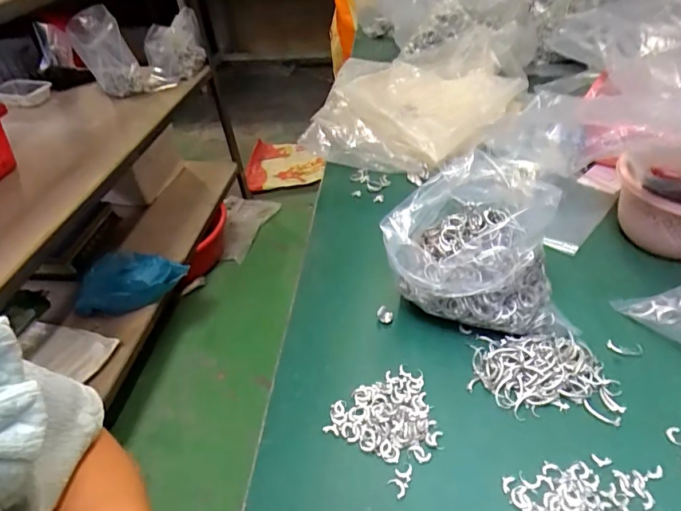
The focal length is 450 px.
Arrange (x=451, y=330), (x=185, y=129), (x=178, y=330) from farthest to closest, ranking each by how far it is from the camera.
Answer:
(x=185, y=129), (x=178, y=330), (x=451, y=330)

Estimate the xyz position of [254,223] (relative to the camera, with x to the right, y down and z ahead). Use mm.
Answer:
(-340, -128, 1783)

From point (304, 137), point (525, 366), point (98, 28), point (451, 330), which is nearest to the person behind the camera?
point (525, 366)

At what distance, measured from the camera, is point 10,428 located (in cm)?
21.6

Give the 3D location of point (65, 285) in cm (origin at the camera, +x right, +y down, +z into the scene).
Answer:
(-79.5, 8.5, 129.8)

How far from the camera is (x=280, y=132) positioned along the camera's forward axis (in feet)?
6.664

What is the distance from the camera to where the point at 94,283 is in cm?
122.0

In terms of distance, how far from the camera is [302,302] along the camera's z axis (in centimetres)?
50.5

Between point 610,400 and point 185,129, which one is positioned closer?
point 610,400

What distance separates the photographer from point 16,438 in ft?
0.711

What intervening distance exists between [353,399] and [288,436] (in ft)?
0.217

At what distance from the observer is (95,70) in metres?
1.569

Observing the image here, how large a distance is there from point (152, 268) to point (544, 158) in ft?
3.265

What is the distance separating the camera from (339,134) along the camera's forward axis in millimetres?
672

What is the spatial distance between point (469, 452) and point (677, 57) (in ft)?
1.966

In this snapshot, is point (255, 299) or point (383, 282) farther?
point (255, 299)

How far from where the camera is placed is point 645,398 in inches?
15.49

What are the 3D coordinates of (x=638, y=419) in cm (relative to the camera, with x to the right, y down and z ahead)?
(25.1, 13.8, 38.0)

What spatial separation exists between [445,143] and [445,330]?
1.062 ft

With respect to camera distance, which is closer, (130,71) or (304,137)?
(304,137)

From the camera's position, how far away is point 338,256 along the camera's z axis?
56.9cm

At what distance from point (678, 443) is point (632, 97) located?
413 mm

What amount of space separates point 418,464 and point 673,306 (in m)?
0.303
